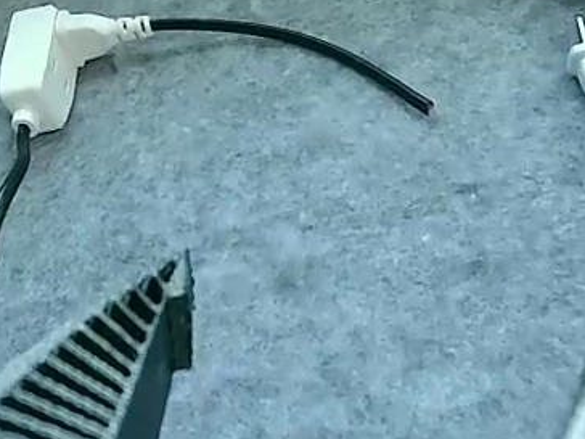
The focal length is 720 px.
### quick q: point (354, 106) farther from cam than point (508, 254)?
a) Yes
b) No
a) Yes

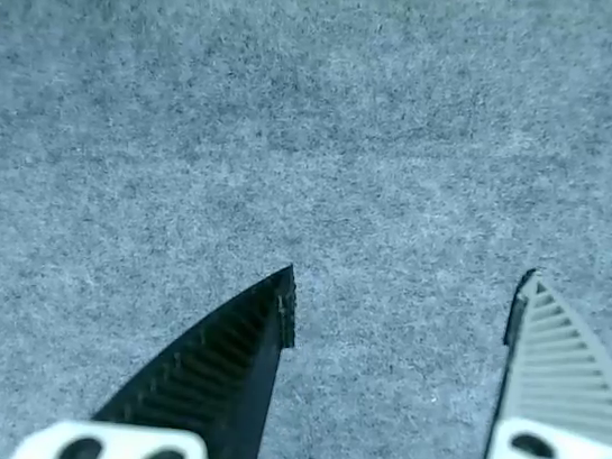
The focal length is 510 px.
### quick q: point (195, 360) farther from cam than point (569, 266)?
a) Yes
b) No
b) No

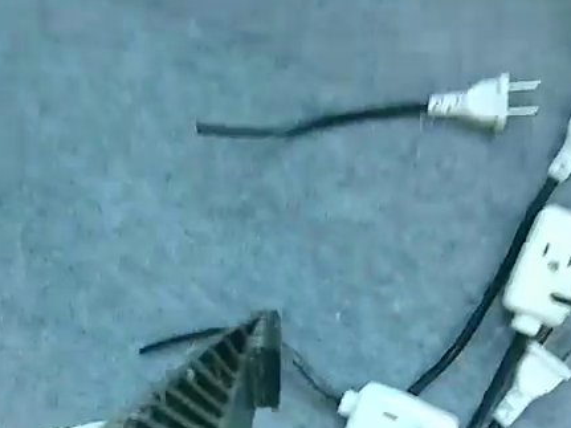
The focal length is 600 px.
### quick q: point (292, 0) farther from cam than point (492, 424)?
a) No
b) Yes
b) Yes

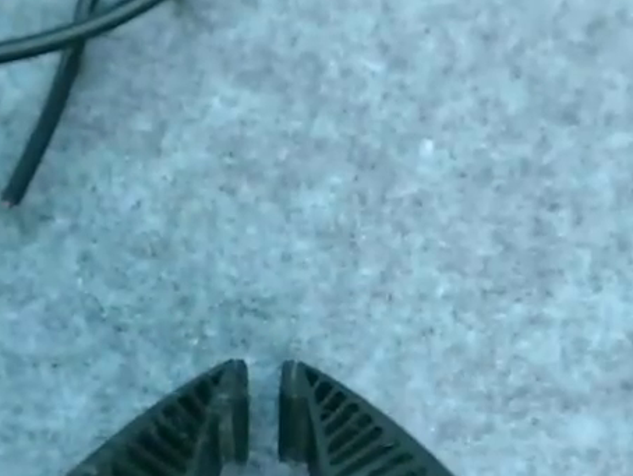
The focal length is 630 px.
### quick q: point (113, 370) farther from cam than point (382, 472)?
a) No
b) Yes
b) Yes

